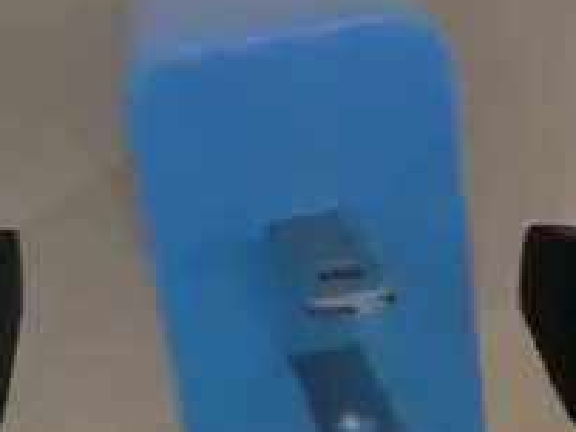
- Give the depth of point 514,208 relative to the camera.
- 14.3 cm
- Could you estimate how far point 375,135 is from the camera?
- 7.9 cm
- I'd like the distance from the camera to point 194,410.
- 8.4 cm
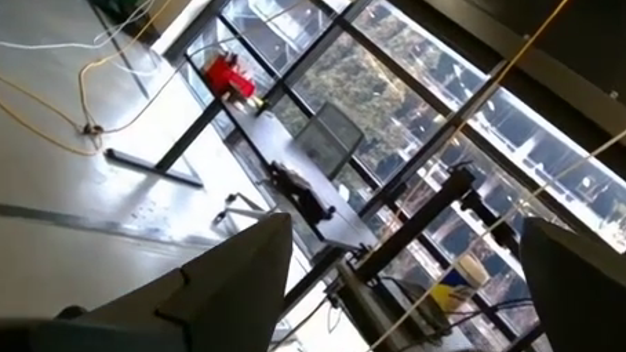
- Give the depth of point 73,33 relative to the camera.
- 392.6 cm
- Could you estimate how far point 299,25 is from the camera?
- 458.6 cm
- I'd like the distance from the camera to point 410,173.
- 361.7 cm
